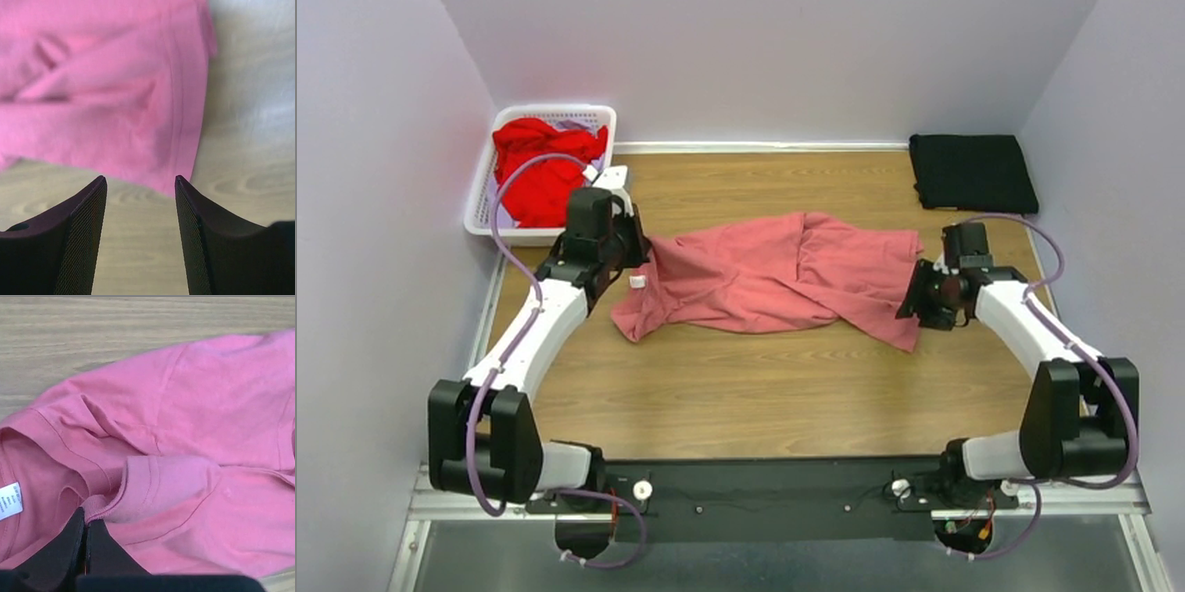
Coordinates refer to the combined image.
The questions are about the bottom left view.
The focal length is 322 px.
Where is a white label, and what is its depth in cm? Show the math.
Location: (2, 503)
Edges: (0, 489), (11, 516)
Apparent size = √((11 − 0)² + (516 − 489)²) = 29 px
Physical size ≈ 2.5 cm
Depth = focal length × physical size / apparent size = 322 × 2.5 / 29 = 27.8 cm
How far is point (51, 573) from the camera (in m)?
0.077
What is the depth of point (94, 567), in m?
0.081
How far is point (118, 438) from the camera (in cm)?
30.5
